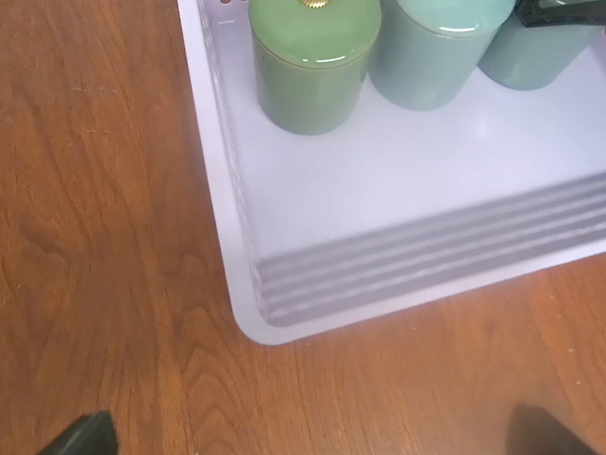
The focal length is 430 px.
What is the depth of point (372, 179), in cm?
31.1
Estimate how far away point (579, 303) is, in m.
0.291
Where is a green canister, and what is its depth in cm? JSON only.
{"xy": [525, 59], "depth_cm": 31.3}
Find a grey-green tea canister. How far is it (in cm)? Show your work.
Pixel: (314, 6)
Edges: (254, 44), (373, 44)
Apparent size = 373 - 254 = 119 px
Real size ~ 7.0 cm
Distance from the camera = focal length * real size / apparent size = 430 * 7.0 / 119 = 25.3 cm
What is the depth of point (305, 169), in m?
0.310
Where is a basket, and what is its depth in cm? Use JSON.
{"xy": [470, 194], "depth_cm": 31.1}
